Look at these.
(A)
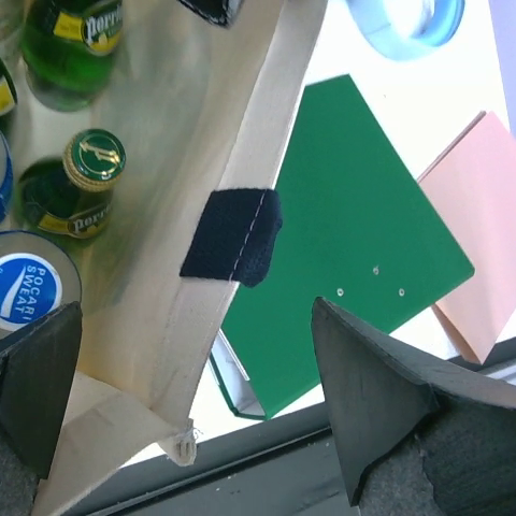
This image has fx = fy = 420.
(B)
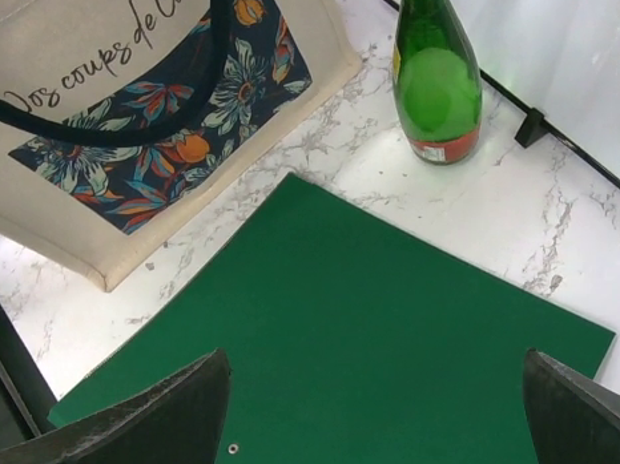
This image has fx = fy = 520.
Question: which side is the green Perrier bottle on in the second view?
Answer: Right

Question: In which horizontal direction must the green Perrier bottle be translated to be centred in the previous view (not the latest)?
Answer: Right

